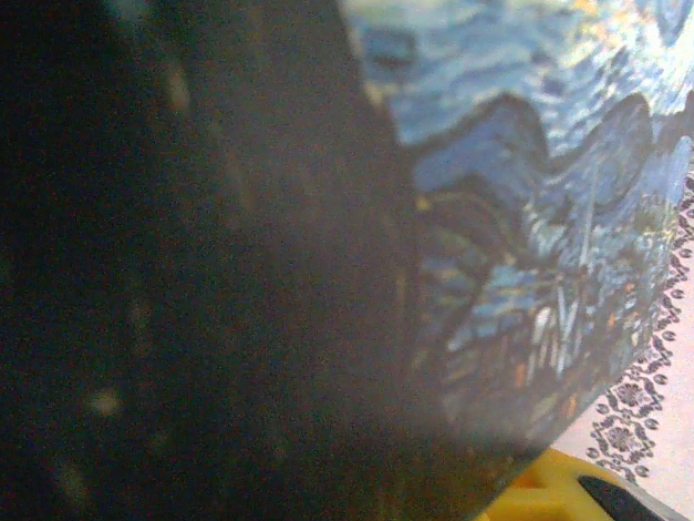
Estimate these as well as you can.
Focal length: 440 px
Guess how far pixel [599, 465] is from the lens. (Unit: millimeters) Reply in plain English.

Looking through the camera, pixel [599, 465] is about 571 millimeters away.

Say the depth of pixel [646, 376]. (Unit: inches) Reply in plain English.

Pixel [646, 376] lies at roughly 22.8 inches from the camera.

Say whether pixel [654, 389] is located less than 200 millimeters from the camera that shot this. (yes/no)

No

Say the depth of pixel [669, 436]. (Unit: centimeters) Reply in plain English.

From the viewpoint of this photo, pixel [669, 436] is 54.5 centimeters away.

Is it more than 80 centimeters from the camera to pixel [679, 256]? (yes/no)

No

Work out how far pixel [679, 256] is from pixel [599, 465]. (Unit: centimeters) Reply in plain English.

The Euclidean distance from pixel [679, 256] to pixel [599, 465] measures 30.7 centimeters.

